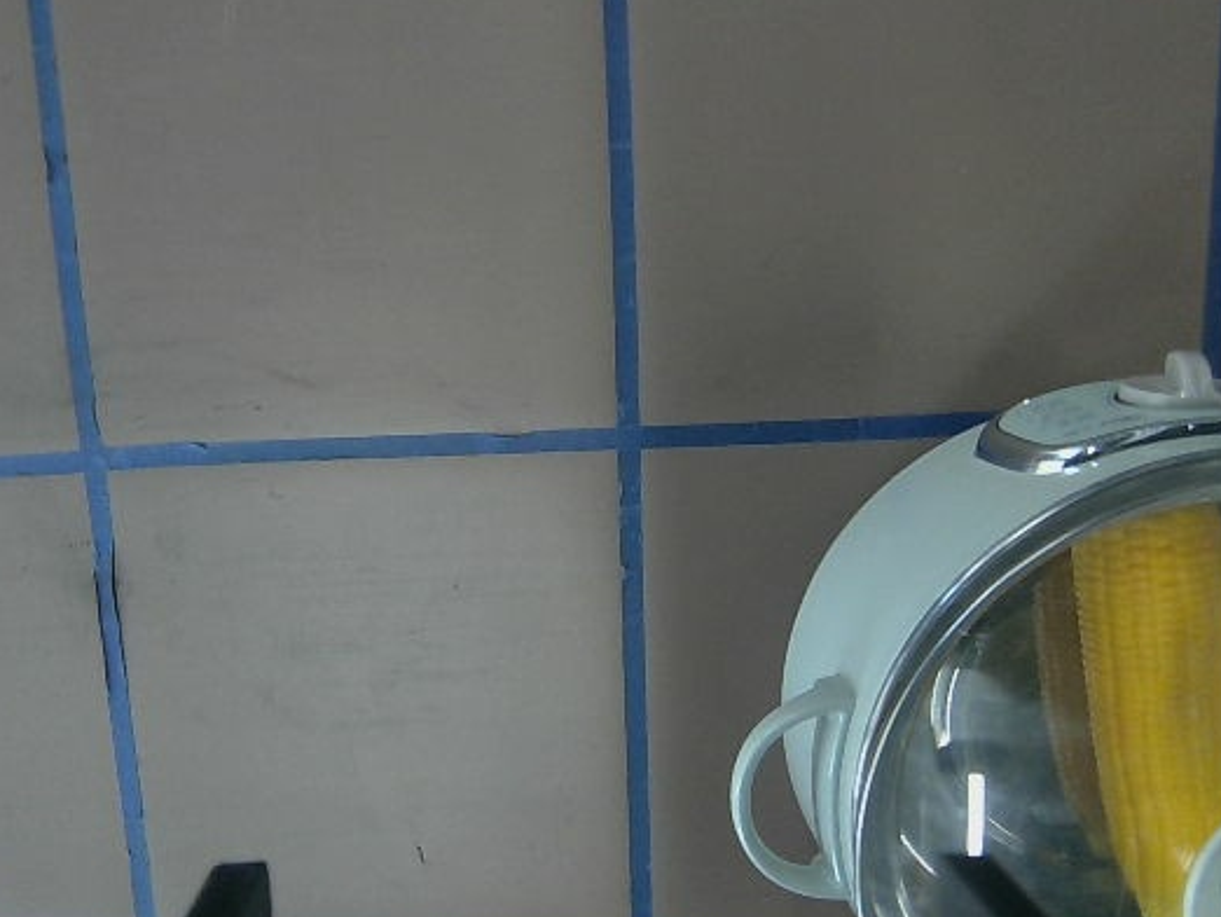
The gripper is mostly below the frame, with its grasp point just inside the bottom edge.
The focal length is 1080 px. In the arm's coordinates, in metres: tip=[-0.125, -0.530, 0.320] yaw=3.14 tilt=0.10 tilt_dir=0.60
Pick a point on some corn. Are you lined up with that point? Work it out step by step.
Corn: pixel (1154, 578)
Going straight down, the gripper lands at: (598, 506)
Gap right in the picture ≈ 0.190 m
Gap up in the picture ≈ -0.009 m
Picture right, in the arm's axes = (cos(yaw), sin(yaw)) = (cos(3.14), sin(3.14)) = (-1.000, 0.002)
Picture up, in the arm's axes = (-sin(yaw), cos(yaw)) = (-0.002, -1.000)
Move = gap right × picture right + gap up × picture up = 0.190 × (-1.000, 0.002) + (-0.009) × (-0.002, -1.000) = (-0.190, 0.009) m
Target = tip + move = (-0.125, -0.530) + (-0.190, 0.009) = (-0.315, -0.521) m
Length of the move = √((-0.190)² + 0.009²) = 0.190 m
Lined up (within 0.02 m)? 0.190 ≥ 0.02, so no
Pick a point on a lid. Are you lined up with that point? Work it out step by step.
Lid: pixel (1056, 735)
Going straight down, the gripper lands at: (598, 506)
Gap right in the picture ≈ 0.185 m
Gap up in the picture ≈ -0.088 m
Picture right, in the arm's axes = (cos(yaw), sin(yaw)) = (cos(3.14), sin(3.14)) = (-1.000, 0.002)
Picture up, in the arm's axes = (-sin(yaw), cos(yaw)) = (-0.002, -1.000)
Move = gap right × picture right + gap up × picture up = 0.185 × (-1.000, 0.002) + (-0.088) × (-0.002, -1.000) = (-0.185, 0.088) m
Target = tip + move = (-0.125, -0.530) + (-0.185, 0.088) = (-0.310, -0.442) m
Length of the move = √((-0.185)² + 0.088²) = 0.205 m
Lined up (within 0.02 m)? 0.205 ≥ 0.02, so no
